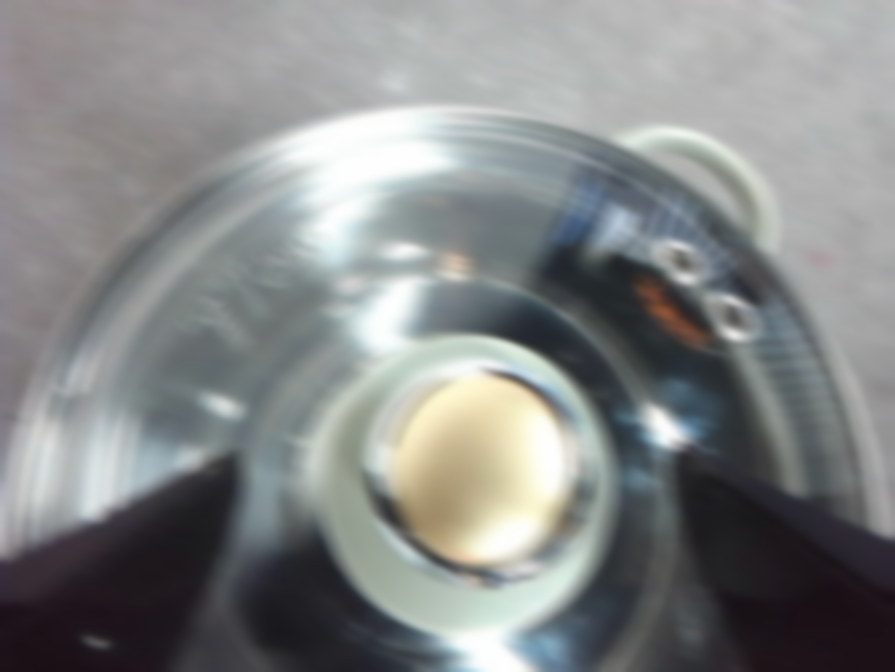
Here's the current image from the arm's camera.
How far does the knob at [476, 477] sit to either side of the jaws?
Close to 0.4 cm right.
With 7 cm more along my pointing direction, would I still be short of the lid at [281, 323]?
Yes
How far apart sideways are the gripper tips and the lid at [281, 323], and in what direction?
Just about 6.3 cm left.
